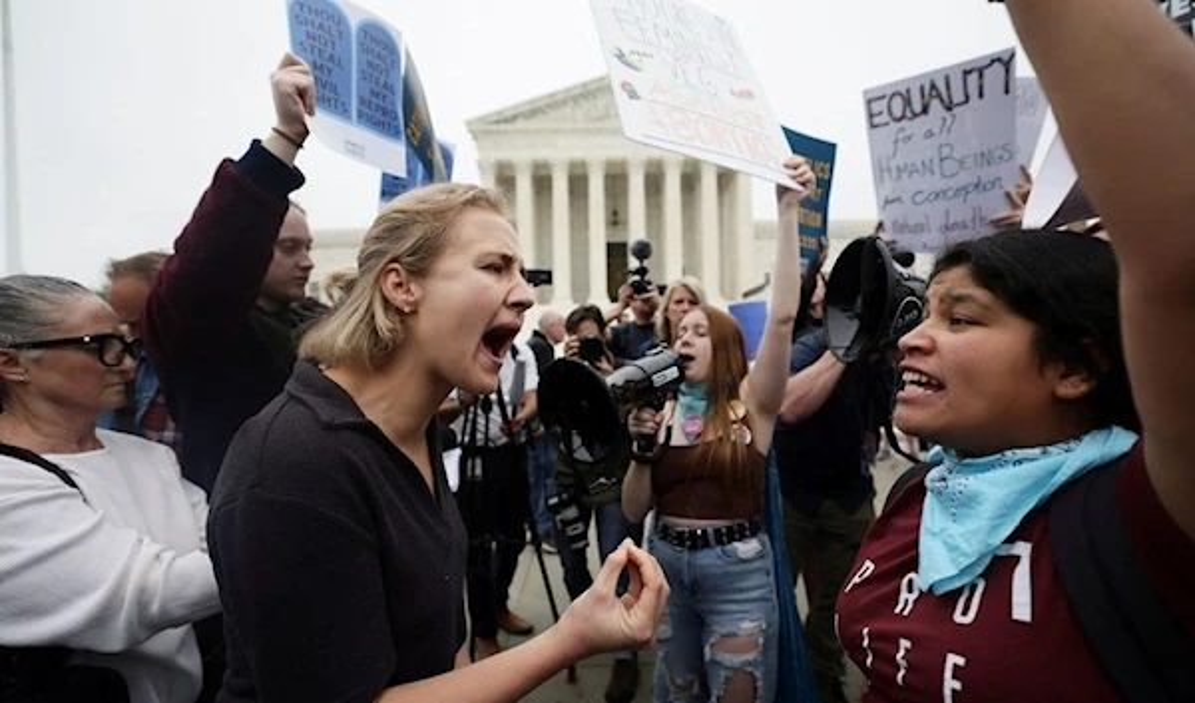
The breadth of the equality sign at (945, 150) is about 0.58 m.
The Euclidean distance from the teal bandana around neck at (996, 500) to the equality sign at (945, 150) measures 1.61 m.
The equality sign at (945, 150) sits 2.42 m from the camera.
